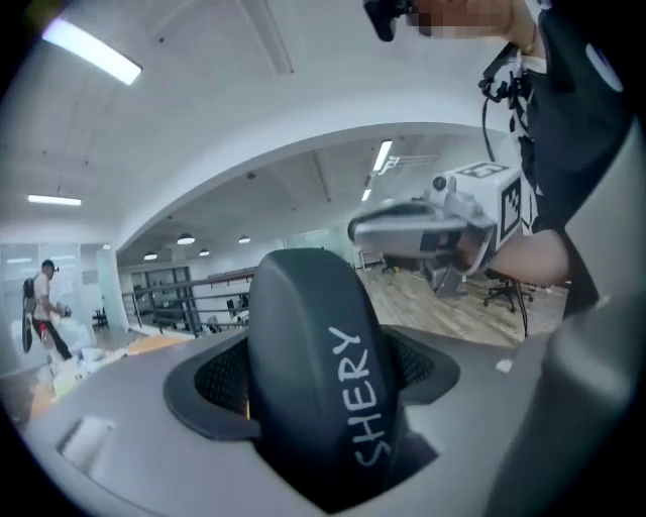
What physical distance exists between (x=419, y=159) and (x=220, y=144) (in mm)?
4274

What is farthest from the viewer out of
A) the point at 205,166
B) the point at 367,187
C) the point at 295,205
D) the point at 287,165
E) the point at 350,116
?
the point at 295,205

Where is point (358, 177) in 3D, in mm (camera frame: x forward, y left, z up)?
(5024, -1370, 2784)

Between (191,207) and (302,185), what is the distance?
3.830m

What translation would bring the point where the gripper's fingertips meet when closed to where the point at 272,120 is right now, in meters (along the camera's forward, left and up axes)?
(1.233, 0.556, 1.570)

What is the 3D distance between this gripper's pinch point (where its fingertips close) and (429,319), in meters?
2.193

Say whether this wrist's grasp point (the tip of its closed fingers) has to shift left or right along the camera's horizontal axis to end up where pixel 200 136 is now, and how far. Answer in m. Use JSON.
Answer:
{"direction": "left", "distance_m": 1.761}

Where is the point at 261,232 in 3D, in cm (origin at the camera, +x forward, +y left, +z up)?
(696.2, 280.4, 105.1)

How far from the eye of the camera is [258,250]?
7.120 metres

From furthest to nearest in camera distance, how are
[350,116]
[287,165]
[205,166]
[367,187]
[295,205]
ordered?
[295,205] → [367,187] → [287,165] → [205,166] → [350,116]

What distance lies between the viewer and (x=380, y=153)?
2935 millimetres

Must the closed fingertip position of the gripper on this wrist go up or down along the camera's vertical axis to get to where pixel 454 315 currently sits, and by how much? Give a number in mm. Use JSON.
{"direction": "down", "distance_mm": 714}

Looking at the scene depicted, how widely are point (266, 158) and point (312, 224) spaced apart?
5.236 metres

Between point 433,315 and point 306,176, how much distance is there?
15.362 feet

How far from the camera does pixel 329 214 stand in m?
6.552

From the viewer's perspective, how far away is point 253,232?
6.942m

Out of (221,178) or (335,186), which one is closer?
(221,178)

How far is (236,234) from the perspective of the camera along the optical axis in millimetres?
6836

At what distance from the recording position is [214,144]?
1488 millimetres

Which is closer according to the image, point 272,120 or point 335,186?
point 272,120

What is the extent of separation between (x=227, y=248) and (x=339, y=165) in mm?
6860

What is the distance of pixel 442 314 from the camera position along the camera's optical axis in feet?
5.246

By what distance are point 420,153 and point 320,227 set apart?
4.632 meters

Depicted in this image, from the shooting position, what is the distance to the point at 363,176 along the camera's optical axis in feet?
16.380

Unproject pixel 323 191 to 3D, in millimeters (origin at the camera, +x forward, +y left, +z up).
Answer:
(5765, -114, 2517)

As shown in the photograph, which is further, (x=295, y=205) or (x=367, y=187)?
(x=295, y=205)

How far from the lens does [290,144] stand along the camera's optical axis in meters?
1.327
